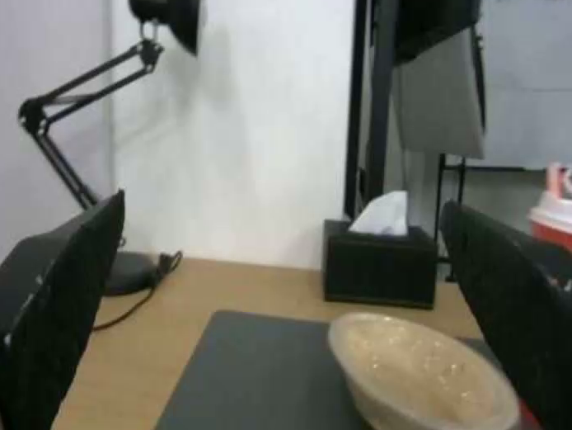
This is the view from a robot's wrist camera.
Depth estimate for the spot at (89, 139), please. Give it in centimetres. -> 87.1 centimetres
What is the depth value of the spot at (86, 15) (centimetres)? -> 84.0 centimetres
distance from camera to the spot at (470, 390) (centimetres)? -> 43.5 centimetres
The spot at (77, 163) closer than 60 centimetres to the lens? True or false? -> false
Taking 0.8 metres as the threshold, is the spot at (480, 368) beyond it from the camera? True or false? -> false
